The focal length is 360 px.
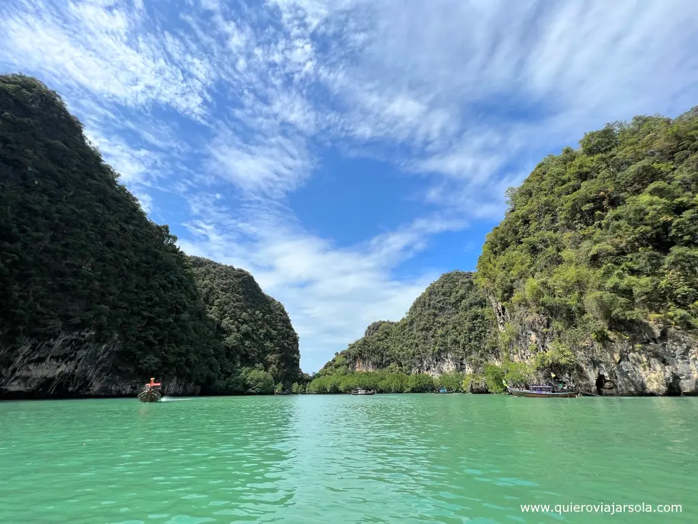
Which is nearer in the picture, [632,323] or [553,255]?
[632,323]

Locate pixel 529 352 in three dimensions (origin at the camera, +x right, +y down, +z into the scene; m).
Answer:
(21.98, 11.01, 44.41)

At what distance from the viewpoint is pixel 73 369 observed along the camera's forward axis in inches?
1572

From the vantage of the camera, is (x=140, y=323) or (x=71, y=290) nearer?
(x=71, y=290)

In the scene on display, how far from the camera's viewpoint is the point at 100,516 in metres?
4.89

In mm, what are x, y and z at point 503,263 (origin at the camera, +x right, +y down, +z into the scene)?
(21236, 141, 50094)

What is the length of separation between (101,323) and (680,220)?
186ft

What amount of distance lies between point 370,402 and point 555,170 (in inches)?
1438

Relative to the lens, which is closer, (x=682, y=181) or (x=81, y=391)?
(x=682, y=181)

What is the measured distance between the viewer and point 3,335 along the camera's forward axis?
3219cm

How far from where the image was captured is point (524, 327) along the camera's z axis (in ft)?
148

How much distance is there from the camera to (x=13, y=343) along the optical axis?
108 feet

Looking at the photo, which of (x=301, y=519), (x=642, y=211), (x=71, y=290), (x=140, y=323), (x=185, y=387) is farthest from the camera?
(x=185, y=387)

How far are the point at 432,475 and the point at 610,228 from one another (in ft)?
117

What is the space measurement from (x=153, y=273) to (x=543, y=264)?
52.7m

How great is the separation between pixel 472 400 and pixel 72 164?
182ft

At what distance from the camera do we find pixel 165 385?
50.9 m

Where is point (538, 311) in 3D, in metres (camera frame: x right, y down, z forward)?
(21.39, 5.59, 41.19)

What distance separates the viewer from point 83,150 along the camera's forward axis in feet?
165

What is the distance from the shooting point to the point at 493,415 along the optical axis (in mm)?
19453

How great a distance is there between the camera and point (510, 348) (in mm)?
49188

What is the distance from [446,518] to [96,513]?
189 inches

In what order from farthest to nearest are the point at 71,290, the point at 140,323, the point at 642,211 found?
the point at 140,323 > the point at 71,290 > the point at 642,211
